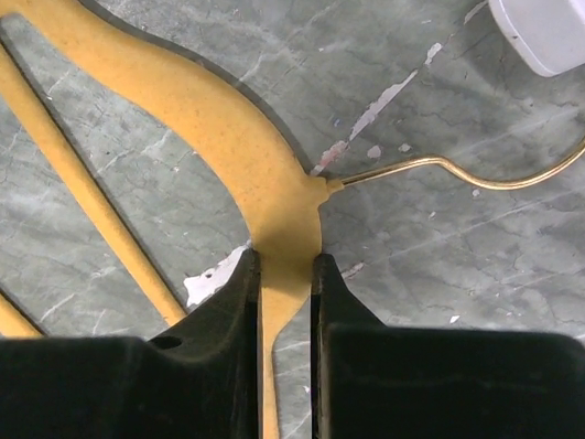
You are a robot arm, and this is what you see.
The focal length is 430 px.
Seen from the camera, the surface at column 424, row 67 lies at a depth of 0.111 m.
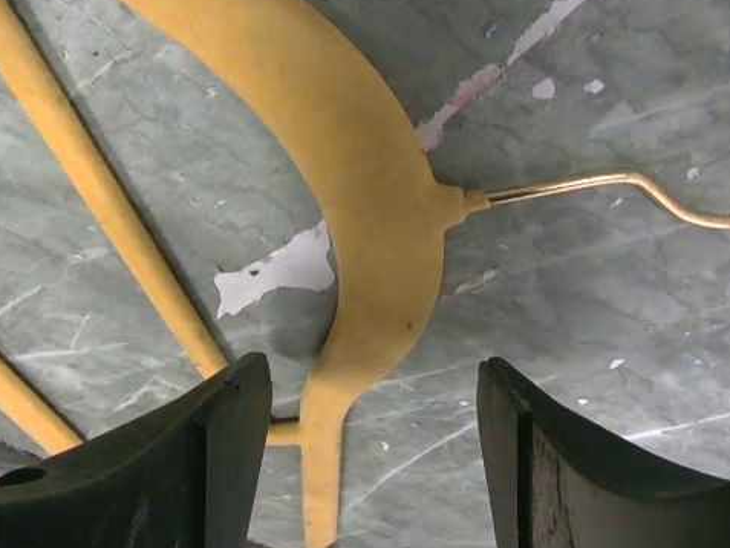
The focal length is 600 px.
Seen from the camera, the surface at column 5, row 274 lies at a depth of 0.146 m.
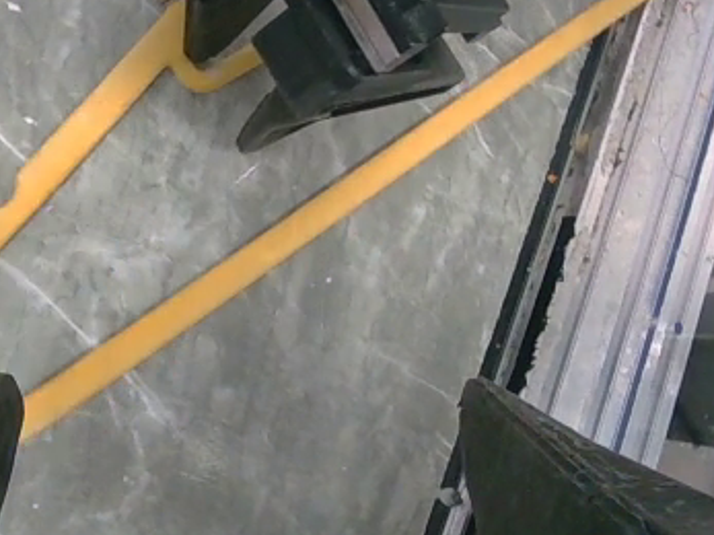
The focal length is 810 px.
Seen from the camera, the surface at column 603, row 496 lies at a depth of 0.096 m.
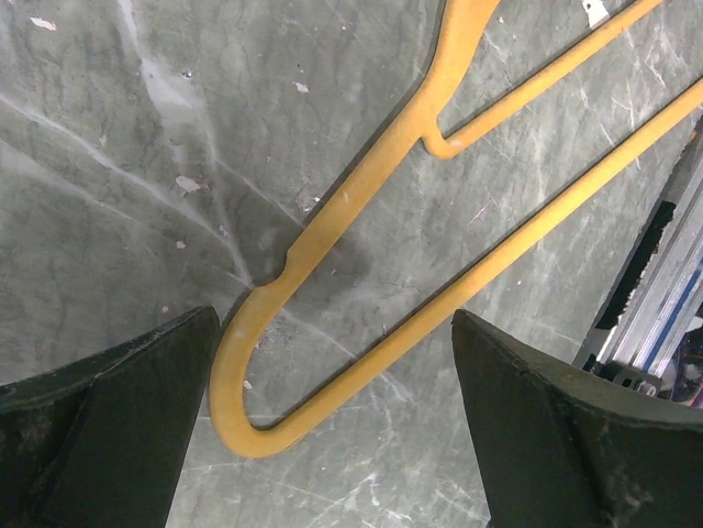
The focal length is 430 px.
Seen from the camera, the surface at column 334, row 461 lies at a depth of 0.204 m.
